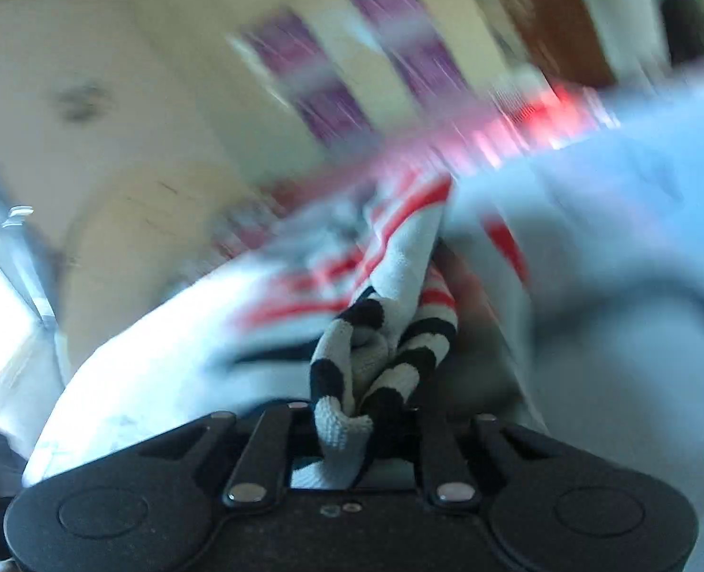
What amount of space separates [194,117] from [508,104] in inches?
82.26

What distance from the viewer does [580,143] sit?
0.322 metres

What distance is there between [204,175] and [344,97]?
1.085 m

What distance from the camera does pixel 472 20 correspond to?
1.824m

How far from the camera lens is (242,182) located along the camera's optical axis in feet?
8.057

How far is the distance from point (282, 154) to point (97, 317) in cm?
184.2

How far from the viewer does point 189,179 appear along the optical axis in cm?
190.7

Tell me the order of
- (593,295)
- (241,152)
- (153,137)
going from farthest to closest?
(241,152)
(153,137)
(593,295)

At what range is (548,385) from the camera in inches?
6.87

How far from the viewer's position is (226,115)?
2330 millimetres

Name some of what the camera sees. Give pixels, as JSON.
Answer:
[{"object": "striped knit garment", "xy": [386, 318]}]

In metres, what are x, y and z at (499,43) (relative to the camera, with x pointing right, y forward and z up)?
(1.147, 2.153, 1.945)

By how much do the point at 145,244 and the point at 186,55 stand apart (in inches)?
64.46

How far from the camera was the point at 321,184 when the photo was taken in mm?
1903

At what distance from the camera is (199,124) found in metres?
2.250

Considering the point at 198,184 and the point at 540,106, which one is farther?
the point at 198,184

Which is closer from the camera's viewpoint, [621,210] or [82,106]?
[621,210]

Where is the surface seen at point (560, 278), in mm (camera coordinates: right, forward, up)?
(147, 222, 8)
